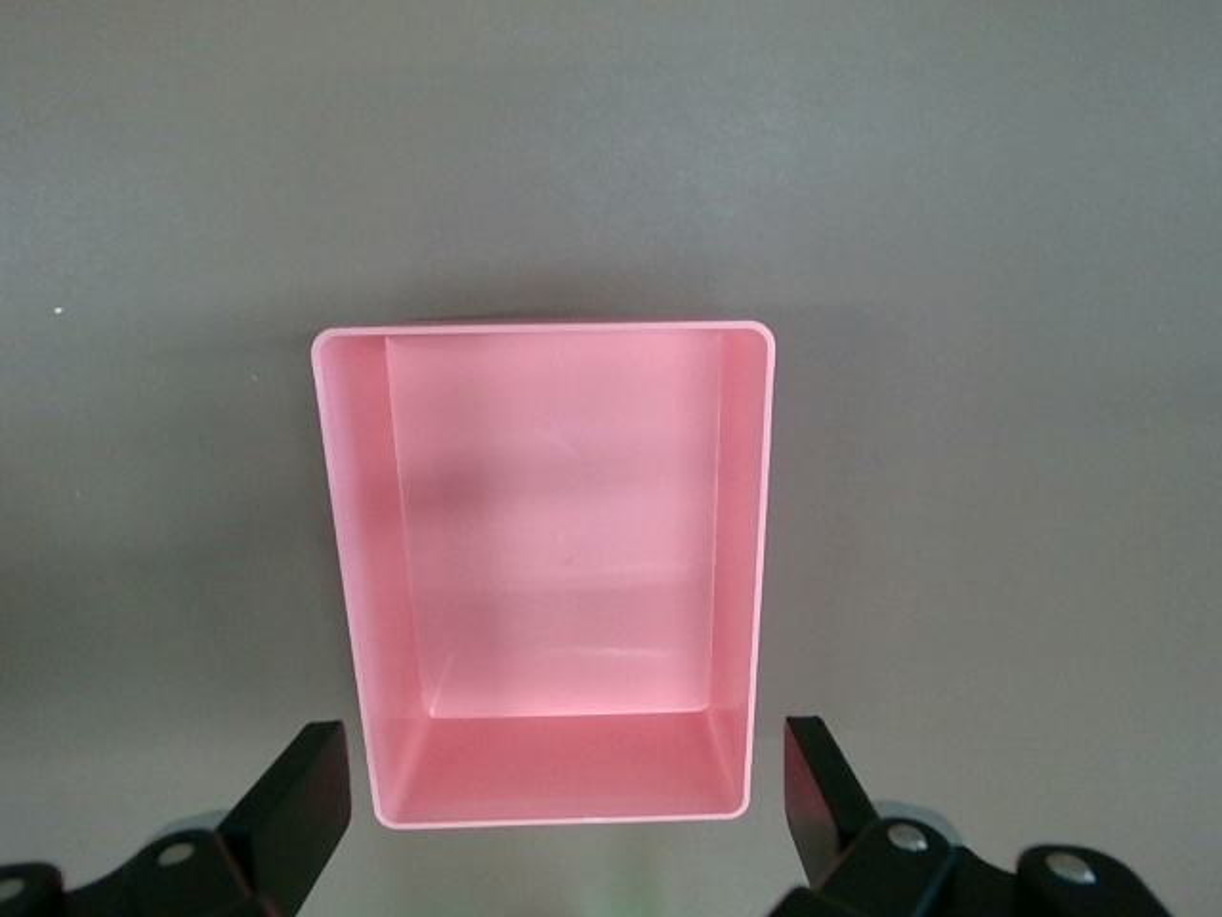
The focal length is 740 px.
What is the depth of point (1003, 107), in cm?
44.1
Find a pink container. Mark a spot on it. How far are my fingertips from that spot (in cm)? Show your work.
Where the fingertips would meet: pixel (566, 730), depth ≈ 16.4 cm
Pink container: pixel (548, 488), depth ≈ 50.9 cm
Forward = object depth - fingertip depth = 50.9 - 16.4 = 34.5 cm
Right of the fingertips ≈ -3.5 cm
Down from the fingertips ≈ -4.1 cm
Straight-line distance = √(forward² + right² + down²) = √(34.5² + (-3.5)² + (-4.1)²) = 34.9 cm
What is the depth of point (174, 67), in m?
0.422
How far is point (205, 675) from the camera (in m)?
0.546
